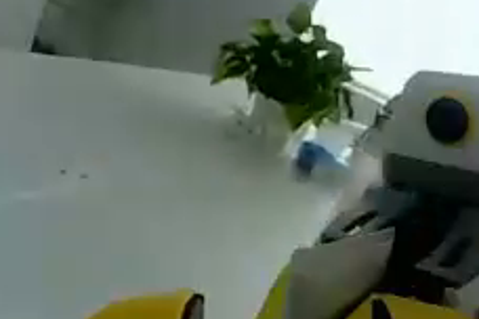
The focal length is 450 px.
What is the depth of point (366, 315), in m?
0.137
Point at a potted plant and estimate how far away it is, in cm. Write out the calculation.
Location: (295, 66)
Edges: (251, 31), (329, 125)
Size in the image = sqrt((329 - 251)^2 + (125 - 31)^2) = 122 px
Physical size: about 32.8 cm
Depth = focal length * physical size / size in the image = 450 * 32.8 / 122 = 121.0 cm
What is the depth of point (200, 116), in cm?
118.4
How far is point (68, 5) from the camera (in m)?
3.182
